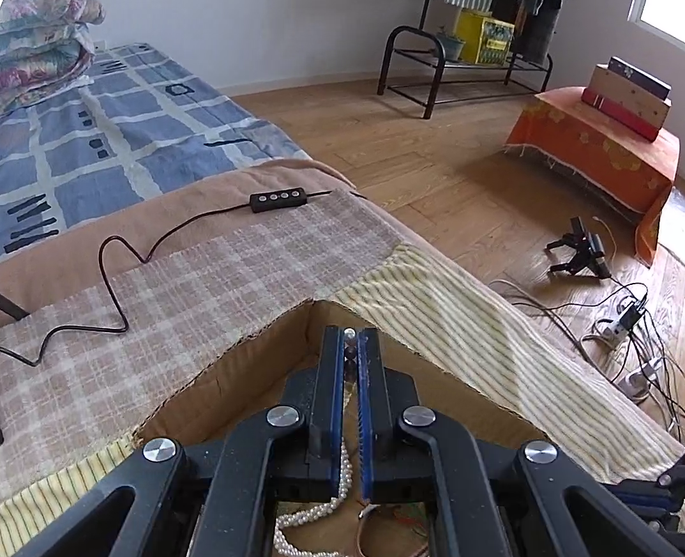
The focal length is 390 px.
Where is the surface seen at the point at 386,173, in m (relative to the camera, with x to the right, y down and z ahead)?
(0.142, -0.338, 1.234)

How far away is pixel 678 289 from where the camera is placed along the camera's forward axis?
1035 millimetres

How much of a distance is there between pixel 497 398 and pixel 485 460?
0.264 meters

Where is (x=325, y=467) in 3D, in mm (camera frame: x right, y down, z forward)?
(-3, 38, 72)

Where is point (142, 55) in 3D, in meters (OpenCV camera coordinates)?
(-0.623, -0.667, 0.951)

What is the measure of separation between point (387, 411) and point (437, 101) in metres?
1.933

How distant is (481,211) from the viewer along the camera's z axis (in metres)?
1.152

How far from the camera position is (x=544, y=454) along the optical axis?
0.067 metres

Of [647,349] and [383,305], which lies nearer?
[383,305]

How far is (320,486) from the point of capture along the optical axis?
0.069 metres

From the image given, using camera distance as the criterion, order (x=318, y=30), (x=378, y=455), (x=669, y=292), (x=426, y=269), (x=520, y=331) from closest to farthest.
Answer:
1. (x=378, y=455)
2. (x=520, y=331)
3. (x=426, y=269)
4. (x=669, y=292)
5. (x=318, y=30)

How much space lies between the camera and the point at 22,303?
0.957 ft

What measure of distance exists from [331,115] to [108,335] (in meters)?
1.415

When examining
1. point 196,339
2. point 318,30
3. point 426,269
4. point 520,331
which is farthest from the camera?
point 318,30

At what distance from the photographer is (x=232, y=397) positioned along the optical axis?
253 millimetres

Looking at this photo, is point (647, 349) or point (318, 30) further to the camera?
point (318, 30)

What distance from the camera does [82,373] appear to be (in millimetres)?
265

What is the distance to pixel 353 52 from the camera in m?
1.781

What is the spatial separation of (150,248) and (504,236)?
97.6cm

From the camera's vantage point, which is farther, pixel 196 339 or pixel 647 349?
pixel 647 349

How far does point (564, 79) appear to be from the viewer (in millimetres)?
2425

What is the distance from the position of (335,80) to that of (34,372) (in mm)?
1943

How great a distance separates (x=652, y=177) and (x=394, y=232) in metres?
1.277
